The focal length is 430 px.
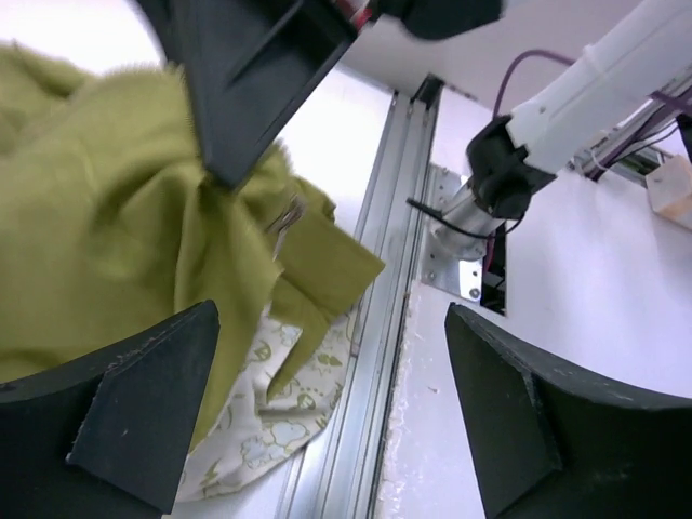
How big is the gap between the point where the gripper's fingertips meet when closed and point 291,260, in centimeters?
26.4

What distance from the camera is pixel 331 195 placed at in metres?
0.53

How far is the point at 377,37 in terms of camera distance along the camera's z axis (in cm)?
65.8

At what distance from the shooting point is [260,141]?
0.491 ft

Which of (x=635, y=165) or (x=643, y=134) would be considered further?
(x=635, y=165)

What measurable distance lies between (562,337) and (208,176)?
0.53 metres

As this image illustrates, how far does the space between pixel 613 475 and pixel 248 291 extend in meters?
0.12

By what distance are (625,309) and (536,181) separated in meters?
0.31

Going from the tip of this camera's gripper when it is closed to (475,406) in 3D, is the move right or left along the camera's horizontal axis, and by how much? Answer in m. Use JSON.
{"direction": "right", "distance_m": 0.041}

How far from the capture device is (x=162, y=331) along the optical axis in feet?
0.38

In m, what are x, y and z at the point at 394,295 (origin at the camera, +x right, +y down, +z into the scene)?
(0.050, 0.041, 0.487)

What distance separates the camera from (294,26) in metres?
0.17

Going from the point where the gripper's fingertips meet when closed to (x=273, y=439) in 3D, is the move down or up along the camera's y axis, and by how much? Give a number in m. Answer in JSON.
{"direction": "down", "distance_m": 0.133}

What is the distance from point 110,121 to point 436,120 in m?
0.59

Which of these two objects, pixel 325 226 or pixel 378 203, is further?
pixel 378 203

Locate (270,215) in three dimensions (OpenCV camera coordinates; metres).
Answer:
(-0.029, -0.016, 0.153)

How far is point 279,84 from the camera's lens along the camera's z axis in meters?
0.16

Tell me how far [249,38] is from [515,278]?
491 millimetres

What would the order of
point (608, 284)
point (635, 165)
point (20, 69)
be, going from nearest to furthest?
point (20, 69)
point (608, 284)
point (635, 165)

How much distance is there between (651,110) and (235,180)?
2.382 feet

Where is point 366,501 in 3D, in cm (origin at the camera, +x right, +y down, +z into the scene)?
(1.4, 20.9, 36.5)

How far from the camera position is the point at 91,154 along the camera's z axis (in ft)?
0.47

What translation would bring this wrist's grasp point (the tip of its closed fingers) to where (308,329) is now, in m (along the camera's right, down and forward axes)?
(-0.033, 0.049, 0.263)

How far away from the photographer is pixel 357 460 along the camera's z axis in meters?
0.38

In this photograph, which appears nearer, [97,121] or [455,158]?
[97,121]

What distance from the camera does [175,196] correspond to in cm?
14.3

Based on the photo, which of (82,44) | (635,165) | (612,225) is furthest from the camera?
(635,165)
